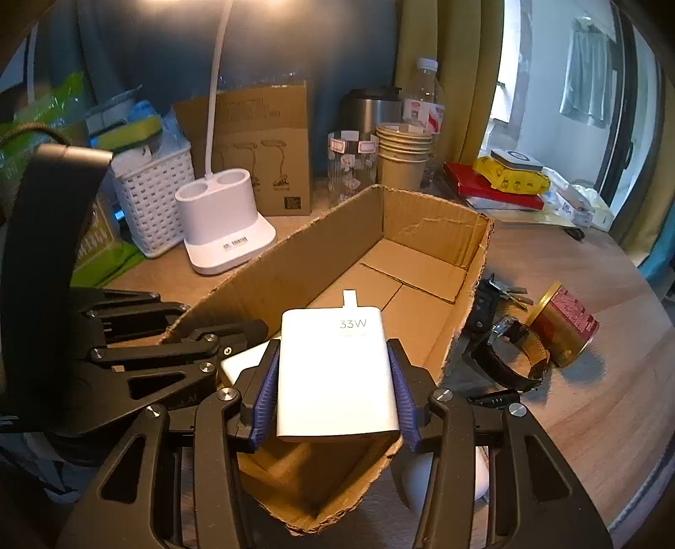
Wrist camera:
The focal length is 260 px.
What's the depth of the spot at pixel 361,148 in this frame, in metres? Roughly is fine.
0.27 m.
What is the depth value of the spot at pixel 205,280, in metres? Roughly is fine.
0.25 m, roughly.
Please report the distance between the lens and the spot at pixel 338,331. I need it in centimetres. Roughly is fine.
Somewhere near 11 cm.
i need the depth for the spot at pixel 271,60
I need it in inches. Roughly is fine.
Roughly 10 in.
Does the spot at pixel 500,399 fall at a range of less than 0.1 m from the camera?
No.
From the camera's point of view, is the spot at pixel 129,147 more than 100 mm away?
Yes.
